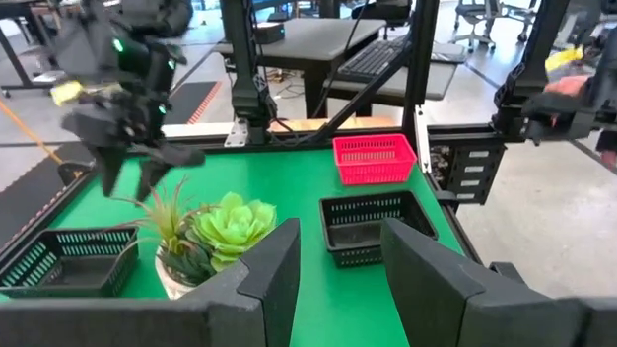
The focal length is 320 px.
What's the camera depth reading for the spot at pixel [129, 28]? Give it in m. A rough figure will do. -> 0.35m
Find the depth of the spot at pixel [205, 45]. Give it in m. A rough figure will do. -> 5.04m
How far apart are the spot at pixel [285, 153] and the spot at pixel [83, 50] in real space, point to point? Give it in m. A rough figure will do. -> 0.49m
Give me the range from the camera to the spot at pixel [599, 251]. Give it in m. A rough figure will do. -> 1.61m
Along the viewing direction, how far away is the spot at pixel [83, 50]? Give it in m. A rough figure will do. -> 0.32m
If you measured from the camera, would the spot at pixel [373, 251] or the spot at pixel [285, 153] be closer? -> the spot at pixel [373, 251]
How far is the spot at pixel [209, 65] from where the picture was taken? Give it in m. A rough figure will do. -> 4.45m
Give an estimate of the distance between the spot at pixel [209, 65] and the spot at pixel [373, 251]. Give it in m. A rough figure will do. -> 4.56m
